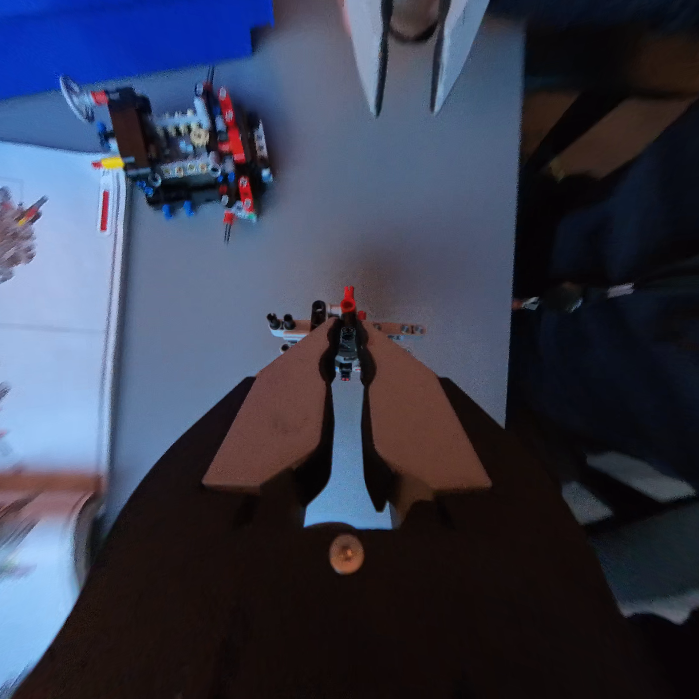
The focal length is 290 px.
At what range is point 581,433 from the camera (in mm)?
347

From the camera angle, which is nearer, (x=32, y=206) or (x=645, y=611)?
(x=32, y=206)

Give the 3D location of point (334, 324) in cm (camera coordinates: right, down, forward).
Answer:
(-0.6, -1.1, 12.6)

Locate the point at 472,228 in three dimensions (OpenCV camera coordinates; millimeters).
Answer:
(113, -111, 268)

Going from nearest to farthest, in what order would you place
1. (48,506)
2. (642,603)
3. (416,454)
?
(416,454), (48,506), (642,603)

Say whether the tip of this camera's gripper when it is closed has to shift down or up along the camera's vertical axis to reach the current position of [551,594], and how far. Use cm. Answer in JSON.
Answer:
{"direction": "down", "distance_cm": 5.3}

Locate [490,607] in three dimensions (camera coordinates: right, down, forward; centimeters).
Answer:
(2.1, 3.9, 4.4)

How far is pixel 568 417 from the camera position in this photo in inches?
13.36

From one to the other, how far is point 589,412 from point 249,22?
449 mm

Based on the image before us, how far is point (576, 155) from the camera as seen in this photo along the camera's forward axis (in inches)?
42.39

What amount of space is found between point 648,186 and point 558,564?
0.329 meters

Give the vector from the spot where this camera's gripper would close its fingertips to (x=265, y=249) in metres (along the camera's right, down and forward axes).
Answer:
(-0.069, -0.068, 0.089)

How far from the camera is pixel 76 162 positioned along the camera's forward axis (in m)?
0.218

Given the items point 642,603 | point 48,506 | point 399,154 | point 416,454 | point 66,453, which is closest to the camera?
point 416,454

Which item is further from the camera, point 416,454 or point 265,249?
point 265,249

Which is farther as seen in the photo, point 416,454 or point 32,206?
point 32,206

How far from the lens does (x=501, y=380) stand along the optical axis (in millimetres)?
272

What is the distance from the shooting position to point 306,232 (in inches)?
9.70

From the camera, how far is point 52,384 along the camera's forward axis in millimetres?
216

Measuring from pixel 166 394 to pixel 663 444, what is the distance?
403mm

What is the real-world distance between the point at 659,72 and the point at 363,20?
1.395ft

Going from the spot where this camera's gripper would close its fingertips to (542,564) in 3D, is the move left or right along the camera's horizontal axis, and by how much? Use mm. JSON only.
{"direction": "right", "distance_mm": 35}

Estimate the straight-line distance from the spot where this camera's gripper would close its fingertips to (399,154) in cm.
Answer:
19.4

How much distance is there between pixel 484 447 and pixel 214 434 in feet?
0.224

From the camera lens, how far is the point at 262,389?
0.090m

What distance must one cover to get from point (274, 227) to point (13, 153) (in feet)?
0.618

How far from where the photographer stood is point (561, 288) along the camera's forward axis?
0.934 ft
